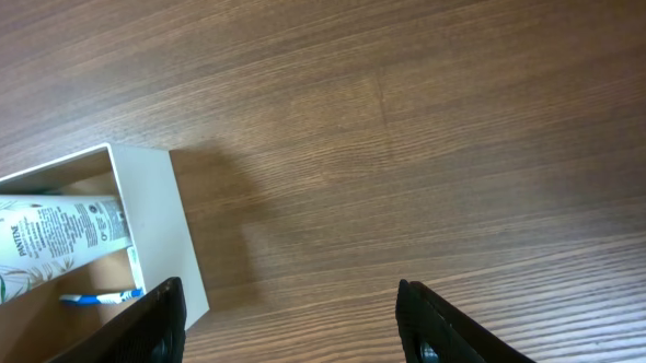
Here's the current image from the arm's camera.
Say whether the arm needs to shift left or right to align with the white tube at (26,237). left
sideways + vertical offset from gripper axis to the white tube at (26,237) 186 millimeters left and 73 millimeters down
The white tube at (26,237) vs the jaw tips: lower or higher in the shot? higher
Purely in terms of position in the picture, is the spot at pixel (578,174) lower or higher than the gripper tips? higher
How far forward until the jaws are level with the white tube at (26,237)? 124 millimeters
